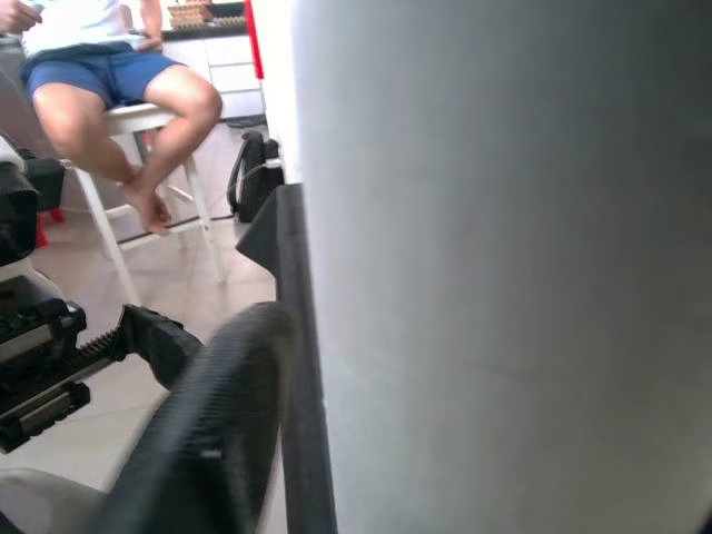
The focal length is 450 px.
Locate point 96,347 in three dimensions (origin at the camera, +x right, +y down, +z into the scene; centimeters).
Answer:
(-11.8, 3.9, 20.4)

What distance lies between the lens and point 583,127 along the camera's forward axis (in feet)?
0.260

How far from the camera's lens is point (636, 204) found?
0.265ft

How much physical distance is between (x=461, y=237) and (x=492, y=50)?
0.034 metres

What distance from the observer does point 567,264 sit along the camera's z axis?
8.3cm

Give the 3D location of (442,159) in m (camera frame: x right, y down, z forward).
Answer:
(0.017, -0.020, 0.087)

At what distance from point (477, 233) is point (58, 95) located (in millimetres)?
1263

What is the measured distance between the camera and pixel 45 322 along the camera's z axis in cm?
17.8

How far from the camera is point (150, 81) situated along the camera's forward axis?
1.190 metres

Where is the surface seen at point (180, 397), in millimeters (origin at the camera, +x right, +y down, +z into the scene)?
(-25, 20, 64)

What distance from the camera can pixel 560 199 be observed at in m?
0.081

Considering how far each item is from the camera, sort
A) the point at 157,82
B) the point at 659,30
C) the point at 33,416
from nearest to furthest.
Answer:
the point at 659,30 < the point at 33,416 < the point at 157,82

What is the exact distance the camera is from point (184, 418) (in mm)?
60

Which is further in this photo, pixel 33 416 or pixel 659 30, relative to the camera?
pixel 33 416

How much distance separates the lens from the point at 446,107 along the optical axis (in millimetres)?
85

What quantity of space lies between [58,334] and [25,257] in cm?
3.3

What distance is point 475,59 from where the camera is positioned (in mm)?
82

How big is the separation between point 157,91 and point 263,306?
4.290 ft

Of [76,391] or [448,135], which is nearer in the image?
[448,135]

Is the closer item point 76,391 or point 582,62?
point 582,62

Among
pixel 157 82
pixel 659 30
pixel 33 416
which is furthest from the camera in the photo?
pixel 157 82

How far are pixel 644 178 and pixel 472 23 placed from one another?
0.042m
